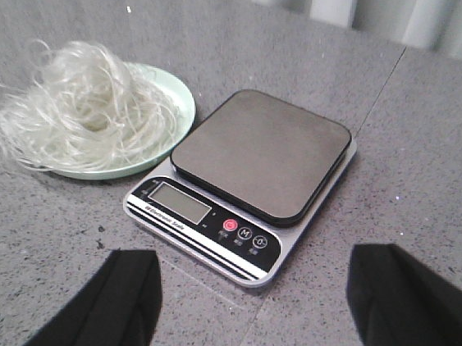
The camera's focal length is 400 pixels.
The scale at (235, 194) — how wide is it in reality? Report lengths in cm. Maybe 14.4 centimetres.
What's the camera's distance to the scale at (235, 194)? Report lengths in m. Around 0.349 metres.
